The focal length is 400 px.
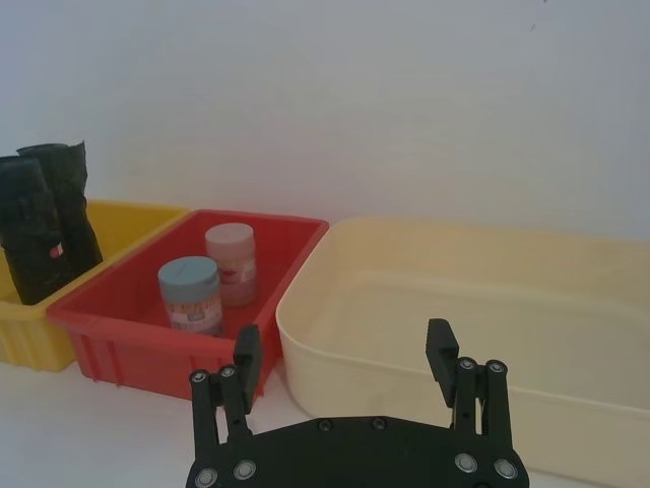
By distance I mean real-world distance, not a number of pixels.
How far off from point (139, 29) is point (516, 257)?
53.8 cm

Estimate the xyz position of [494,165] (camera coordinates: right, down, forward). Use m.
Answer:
(0.196, -0.093, 0.467)

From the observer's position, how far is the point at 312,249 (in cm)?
41.1

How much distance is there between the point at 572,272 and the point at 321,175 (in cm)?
32.2

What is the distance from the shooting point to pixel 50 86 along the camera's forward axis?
1.861 ft

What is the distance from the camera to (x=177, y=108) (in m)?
0.543

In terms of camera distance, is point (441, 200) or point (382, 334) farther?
point (441, 200)

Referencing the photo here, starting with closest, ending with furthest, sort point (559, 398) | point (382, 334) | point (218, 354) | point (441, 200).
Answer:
point (559, 398), point (218, 354), point (382, 334), point (441, 200)

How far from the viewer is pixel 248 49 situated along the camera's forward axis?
49.2 centimetres

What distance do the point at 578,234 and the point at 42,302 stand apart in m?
0.515

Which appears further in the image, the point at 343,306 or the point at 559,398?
the point at 343,306

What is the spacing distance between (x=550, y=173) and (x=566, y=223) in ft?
0.211

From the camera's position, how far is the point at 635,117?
40.1 cm

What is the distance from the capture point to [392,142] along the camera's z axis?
0.494 meters

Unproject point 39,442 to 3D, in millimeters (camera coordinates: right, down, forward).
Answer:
(-212, 146, 291)

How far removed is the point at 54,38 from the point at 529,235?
0.654 meters

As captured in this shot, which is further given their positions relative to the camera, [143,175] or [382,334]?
[143,175]

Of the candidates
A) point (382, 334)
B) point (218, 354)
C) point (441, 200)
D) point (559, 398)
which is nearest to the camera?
point (559, 398)

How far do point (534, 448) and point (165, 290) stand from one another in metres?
0.292

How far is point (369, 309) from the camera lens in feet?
1.419

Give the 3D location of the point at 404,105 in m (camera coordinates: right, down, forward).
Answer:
(0.092, -0.164, 0.469)

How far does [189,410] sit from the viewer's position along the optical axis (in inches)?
12.50

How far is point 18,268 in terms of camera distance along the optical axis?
14.54 inches
